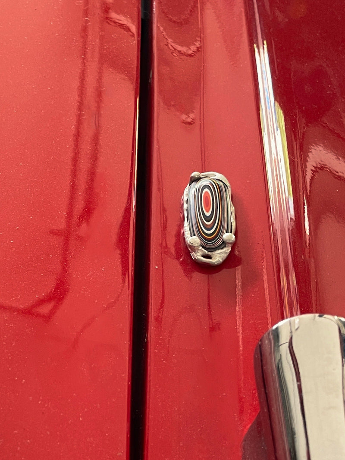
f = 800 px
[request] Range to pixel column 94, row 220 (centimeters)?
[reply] 35.2 cm
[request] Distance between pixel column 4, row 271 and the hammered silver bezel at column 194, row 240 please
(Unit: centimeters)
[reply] 8.3 cm
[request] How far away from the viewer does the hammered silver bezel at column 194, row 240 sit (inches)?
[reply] 13.8 in
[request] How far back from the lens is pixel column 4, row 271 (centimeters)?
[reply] 33.1 cm
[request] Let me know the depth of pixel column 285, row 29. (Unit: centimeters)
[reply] 43.9 cm
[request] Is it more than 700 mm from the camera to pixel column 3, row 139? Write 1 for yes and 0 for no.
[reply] 0
